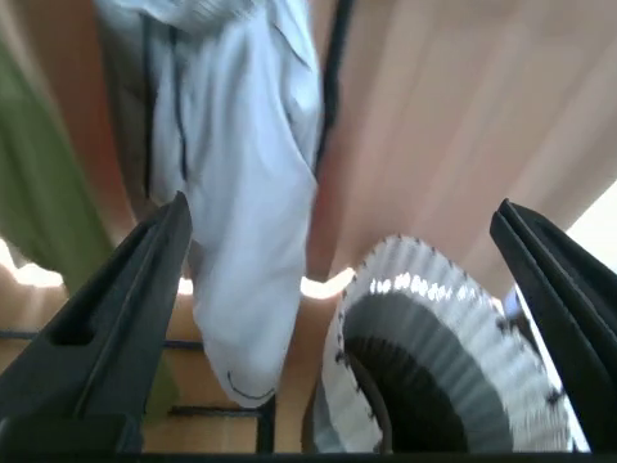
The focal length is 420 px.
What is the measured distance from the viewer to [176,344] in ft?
3.353

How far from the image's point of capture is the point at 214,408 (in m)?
0.952

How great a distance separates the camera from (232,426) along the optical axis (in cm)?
93.9

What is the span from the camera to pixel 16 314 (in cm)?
99.0
